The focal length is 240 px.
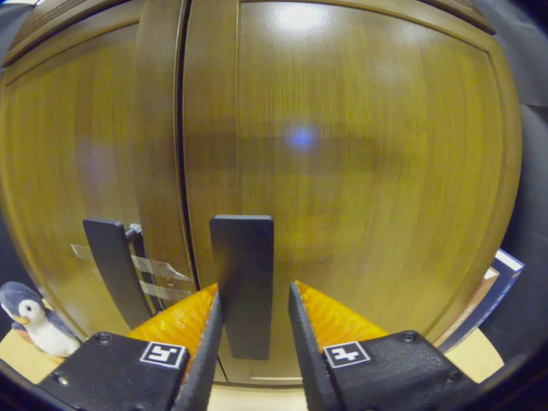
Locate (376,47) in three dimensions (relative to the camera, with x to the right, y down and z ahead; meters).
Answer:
(0.064, -0.105, 0.099)

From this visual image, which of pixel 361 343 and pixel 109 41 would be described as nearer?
pixel 361 343

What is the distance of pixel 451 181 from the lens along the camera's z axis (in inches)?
5.11

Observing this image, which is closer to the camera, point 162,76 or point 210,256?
point 162,76

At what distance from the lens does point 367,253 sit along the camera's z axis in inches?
5.87

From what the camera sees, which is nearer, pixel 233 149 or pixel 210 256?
pixel 233 149

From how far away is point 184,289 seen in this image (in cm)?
15.6

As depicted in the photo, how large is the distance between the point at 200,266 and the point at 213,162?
8.2 centimetres

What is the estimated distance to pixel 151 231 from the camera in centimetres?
14.1

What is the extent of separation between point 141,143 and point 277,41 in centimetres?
10.5

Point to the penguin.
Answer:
(36, 321)

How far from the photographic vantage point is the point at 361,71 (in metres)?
0.11

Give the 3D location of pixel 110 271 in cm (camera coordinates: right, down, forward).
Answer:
(-9.7, 4.7, 11.1)

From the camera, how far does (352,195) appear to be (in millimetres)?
134

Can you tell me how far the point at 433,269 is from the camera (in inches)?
6.31

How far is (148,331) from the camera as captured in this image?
0.08 meters

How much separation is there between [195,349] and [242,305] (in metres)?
0.05

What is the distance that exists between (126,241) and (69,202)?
9.1 cm
